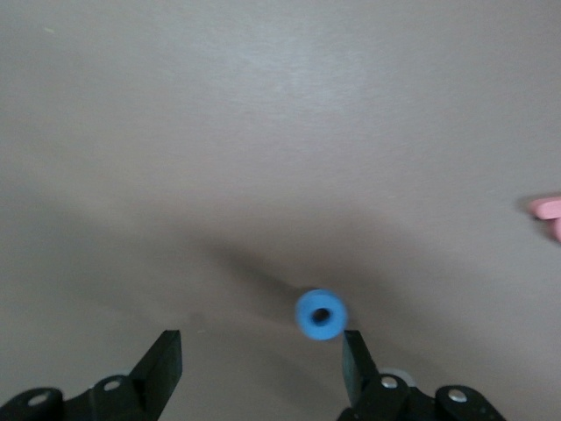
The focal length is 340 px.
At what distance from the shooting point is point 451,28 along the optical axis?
0.155 meters

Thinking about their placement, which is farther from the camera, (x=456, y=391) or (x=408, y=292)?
(x=408, y=292)

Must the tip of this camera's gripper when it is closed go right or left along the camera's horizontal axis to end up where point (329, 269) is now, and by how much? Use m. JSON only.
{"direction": "right", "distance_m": 0.034}

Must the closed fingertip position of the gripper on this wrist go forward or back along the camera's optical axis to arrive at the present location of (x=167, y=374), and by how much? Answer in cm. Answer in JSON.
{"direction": "back", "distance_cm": 2.8}

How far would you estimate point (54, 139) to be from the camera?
0.174 meters

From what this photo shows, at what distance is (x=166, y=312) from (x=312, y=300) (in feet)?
0.264

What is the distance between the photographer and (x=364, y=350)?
13.3 cm

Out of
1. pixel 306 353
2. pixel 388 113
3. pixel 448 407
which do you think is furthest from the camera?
pixel 306 353

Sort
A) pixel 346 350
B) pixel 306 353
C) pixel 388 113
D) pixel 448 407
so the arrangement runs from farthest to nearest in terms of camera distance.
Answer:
pixel 306 353 > pixel 388 113 > pixel 346 350 > pixel 448 407

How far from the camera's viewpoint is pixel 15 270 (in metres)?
0.187

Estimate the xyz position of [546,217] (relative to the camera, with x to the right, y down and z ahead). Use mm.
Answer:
(124, 2, 158)

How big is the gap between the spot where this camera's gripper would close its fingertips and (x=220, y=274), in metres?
0.041

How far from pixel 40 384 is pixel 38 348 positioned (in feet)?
0.068

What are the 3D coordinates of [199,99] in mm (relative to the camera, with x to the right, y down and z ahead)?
(-41, -56, 167)

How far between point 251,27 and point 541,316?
0.204 metres

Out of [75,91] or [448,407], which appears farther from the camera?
[75,91]

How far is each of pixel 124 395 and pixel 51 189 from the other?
126 mm

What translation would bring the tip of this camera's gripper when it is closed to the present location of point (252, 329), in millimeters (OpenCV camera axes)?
(-7, 0, 19)

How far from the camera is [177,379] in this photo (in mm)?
150

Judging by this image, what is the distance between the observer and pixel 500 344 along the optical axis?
0.176 meters

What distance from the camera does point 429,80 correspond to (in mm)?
159

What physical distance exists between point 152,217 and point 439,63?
160 mm

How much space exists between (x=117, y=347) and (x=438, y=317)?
176 mm

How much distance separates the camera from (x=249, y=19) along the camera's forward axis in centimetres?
16.0

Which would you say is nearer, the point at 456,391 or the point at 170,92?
the point at 456,391

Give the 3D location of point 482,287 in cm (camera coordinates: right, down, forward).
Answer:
(10.2, 3.7, 17.2)

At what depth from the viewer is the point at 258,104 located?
0.165m
